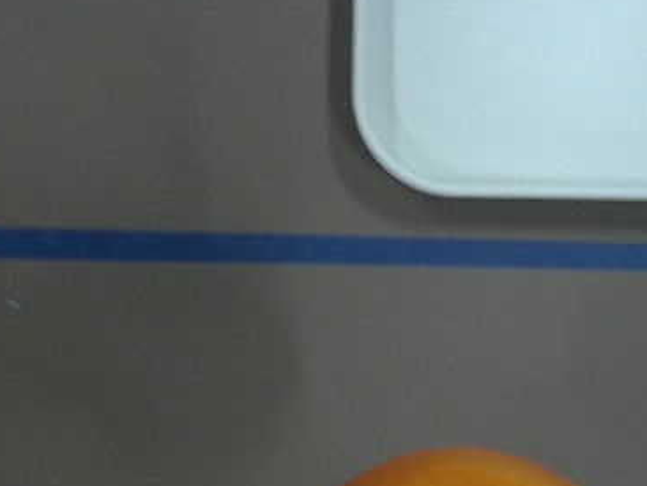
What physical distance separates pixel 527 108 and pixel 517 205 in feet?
0.119

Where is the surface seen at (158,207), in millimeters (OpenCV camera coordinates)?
(-54, -12, 278)

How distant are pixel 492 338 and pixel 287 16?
134mm

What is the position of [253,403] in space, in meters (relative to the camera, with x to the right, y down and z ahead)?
(-0.022, 0.052, 0.268)

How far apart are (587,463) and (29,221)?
0.200 m

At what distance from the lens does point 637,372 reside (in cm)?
27.8

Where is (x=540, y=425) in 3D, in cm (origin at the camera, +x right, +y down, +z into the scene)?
(7.3, 6.1, 27.3)

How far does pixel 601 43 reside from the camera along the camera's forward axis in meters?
0.299

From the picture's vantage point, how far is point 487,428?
27.1 cm

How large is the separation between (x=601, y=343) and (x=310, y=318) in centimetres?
10.2

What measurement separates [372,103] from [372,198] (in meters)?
0.033

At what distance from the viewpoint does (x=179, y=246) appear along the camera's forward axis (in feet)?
0.905

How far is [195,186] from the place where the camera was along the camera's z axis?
0.280 m

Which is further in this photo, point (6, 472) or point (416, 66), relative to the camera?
point (416, 66)

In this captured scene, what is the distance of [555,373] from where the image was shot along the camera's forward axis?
276mm

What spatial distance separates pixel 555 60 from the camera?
0.296 m

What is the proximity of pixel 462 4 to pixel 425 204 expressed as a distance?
0.077 meters

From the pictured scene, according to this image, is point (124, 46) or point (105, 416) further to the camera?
point (124, 46)

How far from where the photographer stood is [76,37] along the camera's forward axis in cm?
28.7

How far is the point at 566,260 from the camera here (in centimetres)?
28.4

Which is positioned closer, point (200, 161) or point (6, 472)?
point (6, 472)
